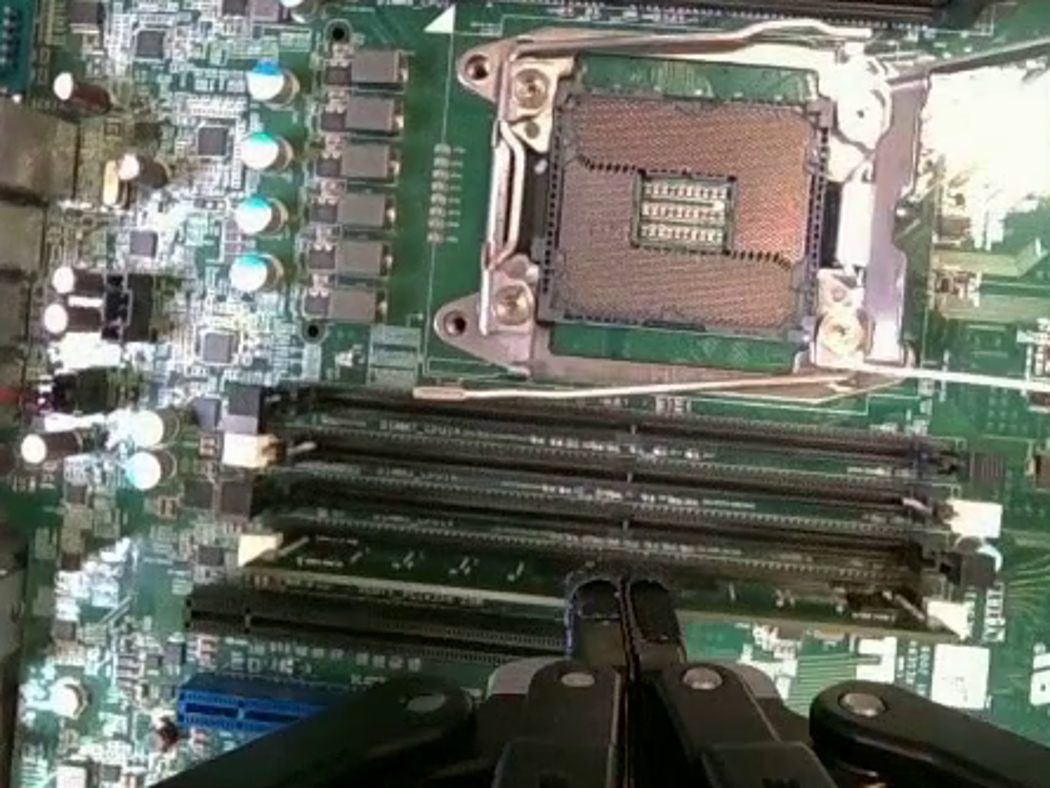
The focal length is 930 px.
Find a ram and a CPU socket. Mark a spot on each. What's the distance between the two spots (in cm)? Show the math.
Ram: at (425, 579), depth ≈ 18.5 cm
CPU socket: at (687, 211), depth ≈ 20.0 cm
Offset in the image plane ≈ 9.3 cm
Depth offset = 20.0 - 18.5 = 1.5 cm
Distance = √(offset in the image plane² + depth offset²) = √(9.3² + 1.5²) = 9.4 cm
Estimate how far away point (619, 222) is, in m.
0.20
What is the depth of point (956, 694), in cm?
19.7
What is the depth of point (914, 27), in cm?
19.6
